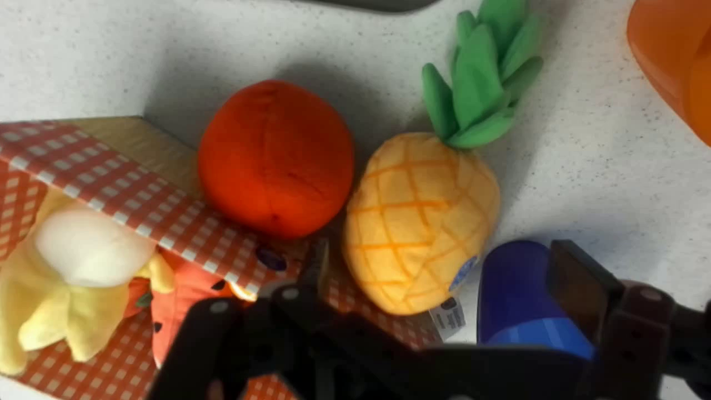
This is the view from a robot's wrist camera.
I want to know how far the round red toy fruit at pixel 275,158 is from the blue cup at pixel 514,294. 146 millimetres or so.
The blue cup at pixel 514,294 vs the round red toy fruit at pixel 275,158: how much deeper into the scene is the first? 36 millimetres.
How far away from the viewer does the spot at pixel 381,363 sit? Its depth is about 83 millimetres.
